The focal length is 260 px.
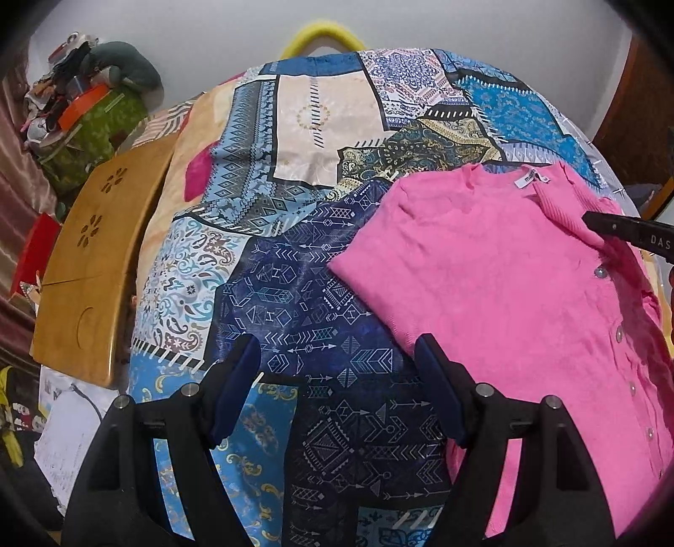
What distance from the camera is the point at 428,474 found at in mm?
101

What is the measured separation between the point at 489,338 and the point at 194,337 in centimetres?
20.7

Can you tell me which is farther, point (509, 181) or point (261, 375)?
point (509, 181)

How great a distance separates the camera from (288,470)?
0.123 meters

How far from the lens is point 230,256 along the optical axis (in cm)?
21.9

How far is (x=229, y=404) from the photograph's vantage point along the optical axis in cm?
7.3

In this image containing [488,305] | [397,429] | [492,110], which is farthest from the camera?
[492,110]

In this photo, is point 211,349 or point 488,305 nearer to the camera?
point 488,305

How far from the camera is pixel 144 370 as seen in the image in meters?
0.156

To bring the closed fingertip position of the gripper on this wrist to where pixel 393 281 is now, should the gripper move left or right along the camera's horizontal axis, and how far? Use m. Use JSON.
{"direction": "right", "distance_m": 0.034}

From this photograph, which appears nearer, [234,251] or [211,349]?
[211,349]

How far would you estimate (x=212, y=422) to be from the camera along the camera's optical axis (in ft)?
0.201

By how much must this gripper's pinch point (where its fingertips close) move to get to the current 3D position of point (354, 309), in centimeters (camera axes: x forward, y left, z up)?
(3.3, -1.1, 1.0)

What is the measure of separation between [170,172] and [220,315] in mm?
314

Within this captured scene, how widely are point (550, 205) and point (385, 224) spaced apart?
0.515 feet

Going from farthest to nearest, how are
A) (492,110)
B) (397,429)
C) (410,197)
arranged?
1. (492,110)
2. (410,197)
3. (397,429)

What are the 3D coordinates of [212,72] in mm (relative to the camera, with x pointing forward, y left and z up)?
(879, 616, 981)

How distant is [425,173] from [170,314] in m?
0.258

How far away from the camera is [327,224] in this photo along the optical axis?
0.700 feet

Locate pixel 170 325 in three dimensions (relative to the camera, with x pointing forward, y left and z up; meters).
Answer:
(0.172, 0.133, -0.042)

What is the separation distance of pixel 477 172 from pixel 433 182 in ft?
0.214

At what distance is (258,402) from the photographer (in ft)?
0.526

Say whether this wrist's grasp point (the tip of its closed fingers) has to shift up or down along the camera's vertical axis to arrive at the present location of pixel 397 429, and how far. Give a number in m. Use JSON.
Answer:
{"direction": "down", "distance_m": 0.050}

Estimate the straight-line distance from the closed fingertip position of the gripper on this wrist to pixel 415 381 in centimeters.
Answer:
5.1

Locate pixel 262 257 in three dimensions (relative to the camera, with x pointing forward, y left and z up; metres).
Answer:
(0.216, 0.065, 0.012)

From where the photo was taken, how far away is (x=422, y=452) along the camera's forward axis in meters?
0.108

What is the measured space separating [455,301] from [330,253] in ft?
0.341
